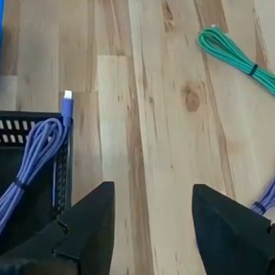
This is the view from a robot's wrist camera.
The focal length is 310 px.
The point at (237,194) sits 34.1 cm from the camera.
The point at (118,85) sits 36.3 cm from the camera.
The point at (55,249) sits 6.2 cm from the camera.
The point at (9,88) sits 33.6 cm from the camera.
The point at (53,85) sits 34.7 cm from the camera.
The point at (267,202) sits 33.3 cm from the camera.
